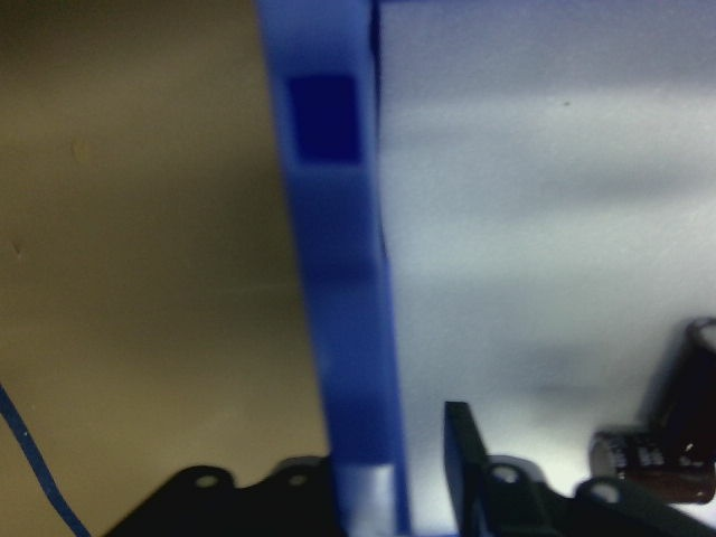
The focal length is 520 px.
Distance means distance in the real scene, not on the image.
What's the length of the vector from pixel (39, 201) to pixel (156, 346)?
0.075 m.

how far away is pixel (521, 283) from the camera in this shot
0.191 m.

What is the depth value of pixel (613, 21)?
0.151 m.

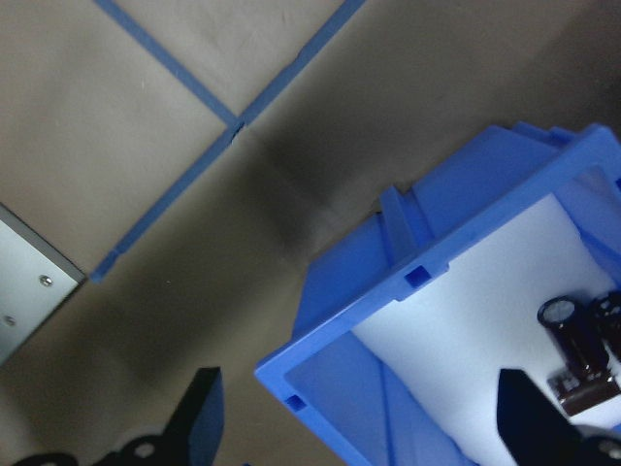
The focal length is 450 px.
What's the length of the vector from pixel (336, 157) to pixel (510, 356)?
0.197 m.

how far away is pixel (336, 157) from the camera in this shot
0.308 m.

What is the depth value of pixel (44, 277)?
0.355 m.

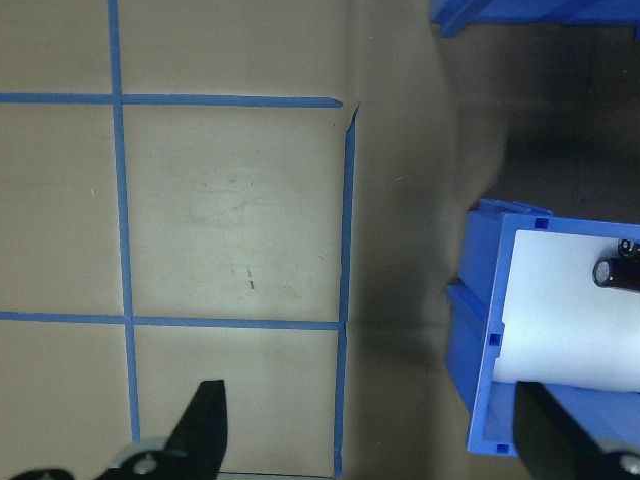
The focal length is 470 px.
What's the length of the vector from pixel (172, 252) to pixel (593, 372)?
0.453 m.

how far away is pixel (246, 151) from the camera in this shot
0.467 m.

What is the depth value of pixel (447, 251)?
0.479 m.

